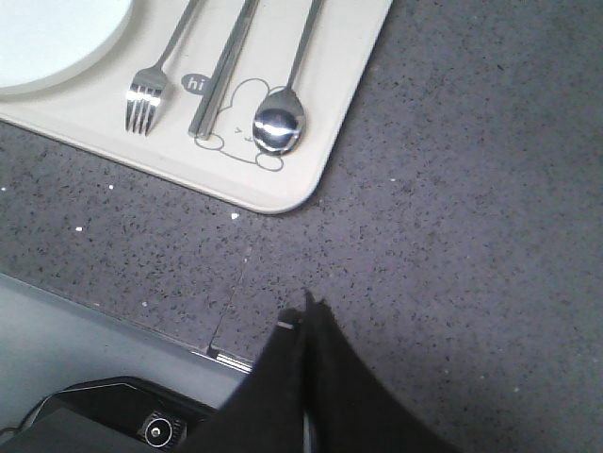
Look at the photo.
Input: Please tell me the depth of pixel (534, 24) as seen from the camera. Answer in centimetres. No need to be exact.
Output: Around 38 cm.
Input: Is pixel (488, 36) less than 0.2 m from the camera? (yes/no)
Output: No.
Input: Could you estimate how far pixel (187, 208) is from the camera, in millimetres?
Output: 318 mm, roughly.
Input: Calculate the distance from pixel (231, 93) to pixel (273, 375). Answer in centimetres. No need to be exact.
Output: Roughly 30 cm in a straight line.
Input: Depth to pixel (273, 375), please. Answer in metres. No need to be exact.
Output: It's about 0.08 m away.
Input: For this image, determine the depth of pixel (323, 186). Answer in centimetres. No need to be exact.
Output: Somewhere near 33 cm.
